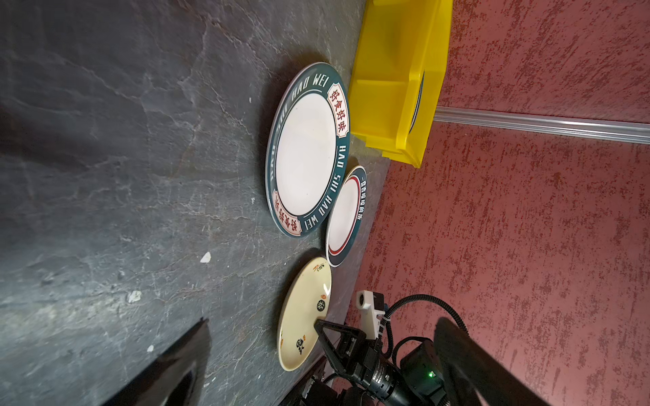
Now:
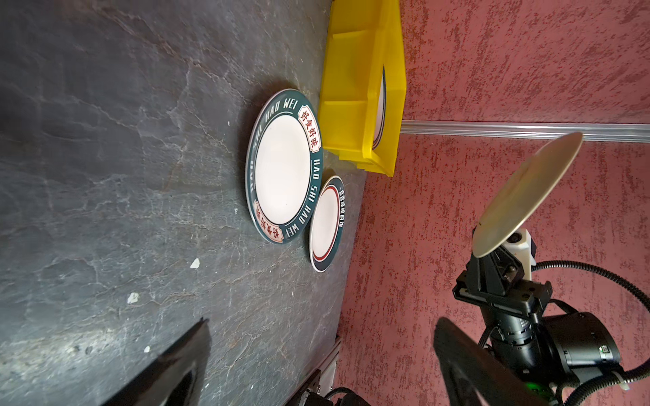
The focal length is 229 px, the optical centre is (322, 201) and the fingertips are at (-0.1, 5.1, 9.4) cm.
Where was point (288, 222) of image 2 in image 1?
[307, 213]
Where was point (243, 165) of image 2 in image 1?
[263, 150]
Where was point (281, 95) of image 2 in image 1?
[311, 69]
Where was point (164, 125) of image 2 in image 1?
[174, 98]
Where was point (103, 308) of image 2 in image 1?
[100, 308]
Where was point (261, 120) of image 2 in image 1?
[288, 98]
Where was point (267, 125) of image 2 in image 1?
[293, 104]
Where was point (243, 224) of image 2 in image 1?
[260, 215]
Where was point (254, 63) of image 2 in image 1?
[284, 27]
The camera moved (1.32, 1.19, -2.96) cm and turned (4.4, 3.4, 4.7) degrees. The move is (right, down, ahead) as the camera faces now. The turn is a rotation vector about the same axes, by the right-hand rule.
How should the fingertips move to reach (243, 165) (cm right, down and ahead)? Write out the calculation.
Match in image 1: (263, 150)
Lens distortion: small
With the camera's turn undone = (263, 150) rotated by (-4.4, -3.4, -4.7) degrees = (246, 173)
Disparity in y = 173 − 165 = 8 px, too small to triangulate
Estimated depth ≈ 23.6 cm
Right of the camera ≈ -8.2 cm
Down from the camera ≈ -3.5 cm
From the fingertips = (right, down, depth) − fingertips = (-8.2, -3.5, 23.6) − (-0.1, 5.1, 9.4) = (-8.1, -8.6, 14.2) cm
Between the fingers? no
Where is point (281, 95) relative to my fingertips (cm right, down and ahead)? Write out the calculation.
Match in image 1: (311, 69)
Lens distortion: small
With the camera's turn undone = (311, 69) rotated by (-4.4, -3.4, -4.7) degrees = (288, 93)
Disparity in x = 288 − 281 = 7 px, too small to triangulate
Estimated depth ≈ 24.8 cm
Right of the camera ≈ -4.5 cm
Down from the camera ≈ -10.8 cm
From the fingertips = (right, down, depth) − fingertips = (-4.5, -10.8, 24.8) − (-0.1, 5.1, 9.4) = (-4.4, -15.9, 15.4) cm
Between the fingers? no
